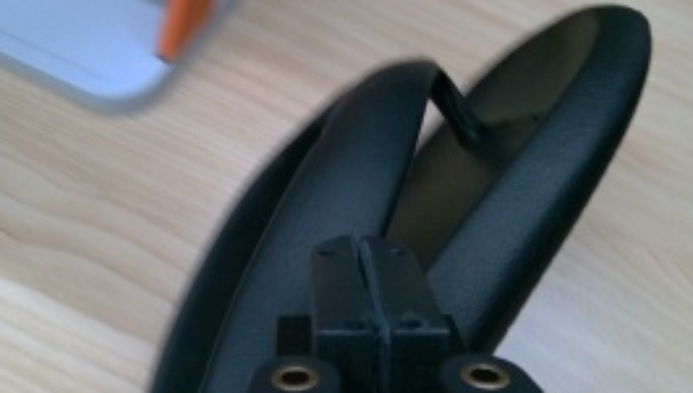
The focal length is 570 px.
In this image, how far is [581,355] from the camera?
0.224 meters

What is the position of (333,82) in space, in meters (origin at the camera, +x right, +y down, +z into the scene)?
(-0.007, -0.054, 0.276)

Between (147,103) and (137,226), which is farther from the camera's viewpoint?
(147,103)

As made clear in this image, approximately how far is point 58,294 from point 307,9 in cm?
18.5

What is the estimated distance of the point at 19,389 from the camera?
0.599 ft

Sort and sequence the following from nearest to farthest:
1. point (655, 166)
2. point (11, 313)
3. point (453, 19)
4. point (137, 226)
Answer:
point (11, 313), point (137, 226), point (655, 166), point (453, 19)

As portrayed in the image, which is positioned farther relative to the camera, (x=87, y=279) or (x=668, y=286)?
(x=668, y=286)

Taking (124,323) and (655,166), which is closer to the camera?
(124,323)

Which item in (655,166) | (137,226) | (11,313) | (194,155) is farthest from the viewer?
(655,166)

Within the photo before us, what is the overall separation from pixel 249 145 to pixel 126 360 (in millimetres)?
104

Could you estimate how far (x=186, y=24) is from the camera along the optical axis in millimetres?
253

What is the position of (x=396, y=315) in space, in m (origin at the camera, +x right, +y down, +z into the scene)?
(0.007, 0.016, 0.078)

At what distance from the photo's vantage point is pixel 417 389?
0.076m

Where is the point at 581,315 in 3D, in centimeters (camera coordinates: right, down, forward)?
(9.5, 4.9, 23.3)

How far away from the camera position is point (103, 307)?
0.663ft

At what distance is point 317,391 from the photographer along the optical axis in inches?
2.58

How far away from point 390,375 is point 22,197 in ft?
0.654

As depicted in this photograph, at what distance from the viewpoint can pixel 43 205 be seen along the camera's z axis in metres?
0.219

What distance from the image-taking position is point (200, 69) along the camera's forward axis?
10.54 inches

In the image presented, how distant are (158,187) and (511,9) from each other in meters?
0.213

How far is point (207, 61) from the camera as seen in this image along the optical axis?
0.271 meters

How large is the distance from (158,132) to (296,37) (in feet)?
0.285

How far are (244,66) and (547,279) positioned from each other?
16.6 cm
